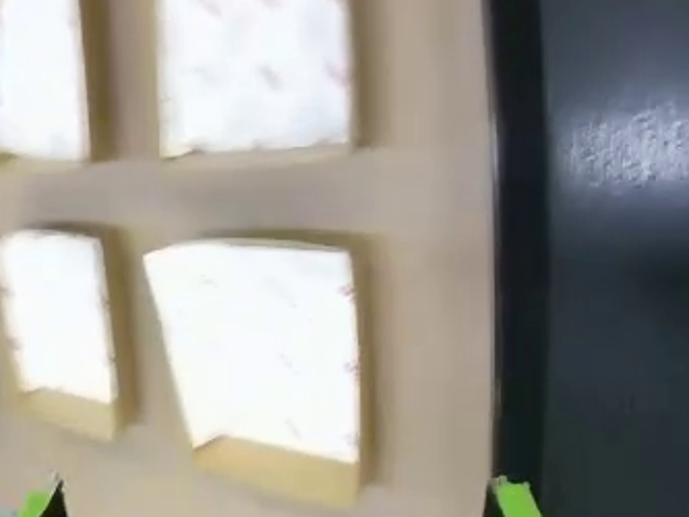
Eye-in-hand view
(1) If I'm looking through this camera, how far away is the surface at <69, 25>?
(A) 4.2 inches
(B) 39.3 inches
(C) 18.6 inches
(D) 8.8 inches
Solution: (C)
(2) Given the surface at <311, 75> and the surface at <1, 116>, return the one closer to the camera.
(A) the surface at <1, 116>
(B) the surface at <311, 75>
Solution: (B)
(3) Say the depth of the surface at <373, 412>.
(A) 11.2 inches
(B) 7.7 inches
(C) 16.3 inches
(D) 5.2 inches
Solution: (C)
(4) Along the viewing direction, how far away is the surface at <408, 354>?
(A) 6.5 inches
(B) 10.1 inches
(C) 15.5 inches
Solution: (C)
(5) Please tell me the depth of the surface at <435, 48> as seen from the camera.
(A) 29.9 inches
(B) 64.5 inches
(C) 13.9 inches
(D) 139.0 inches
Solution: (C)
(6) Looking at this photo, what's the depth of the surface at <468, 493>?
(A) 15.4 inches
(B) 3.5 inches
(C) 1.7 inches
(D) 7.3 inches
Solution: (A)
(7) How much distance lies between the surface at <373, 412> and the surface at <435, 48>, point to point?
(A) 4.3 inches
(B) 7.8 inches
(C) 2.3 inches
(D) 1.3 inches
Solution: (B)
